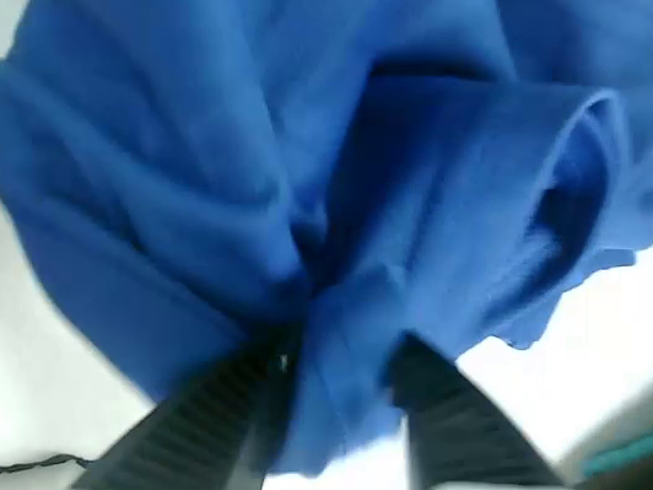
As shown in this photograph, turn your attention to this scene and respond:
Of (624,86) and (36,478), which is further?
(36,478)

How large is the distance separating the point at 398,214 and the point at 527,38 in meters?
0.058

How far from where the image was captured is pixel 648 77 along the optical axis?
131mm

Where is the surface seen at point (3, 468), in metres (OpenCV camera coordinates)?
(-0.131, 0.091, 0.225)

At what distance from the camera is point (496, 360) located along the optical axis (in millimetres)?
193

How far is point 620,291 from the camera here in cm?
17.9

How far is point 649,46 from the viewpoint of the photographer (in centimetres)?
13.0

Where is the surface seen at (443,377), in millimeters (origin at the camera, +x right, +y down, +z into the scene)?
(23, 26, 109)

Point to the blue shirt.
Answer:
[242, 152]

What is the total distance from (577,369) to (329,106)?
0.132 m

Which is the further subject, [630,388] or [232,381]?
[630,388]

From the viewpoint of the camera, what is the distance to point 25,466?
0.224 metres

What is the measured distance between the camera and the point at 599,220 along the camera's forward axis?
0.135 m

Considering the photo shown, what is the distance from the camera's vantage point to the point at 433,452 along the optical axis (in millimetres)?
87

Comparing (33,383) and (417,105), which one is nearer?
(417,105)

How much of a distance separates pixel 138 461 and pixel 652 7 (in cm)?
14.1

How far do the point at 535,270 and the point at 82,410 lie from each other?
0.565 feet

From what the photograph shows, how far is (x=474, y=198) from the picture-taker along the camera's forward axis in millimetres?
120
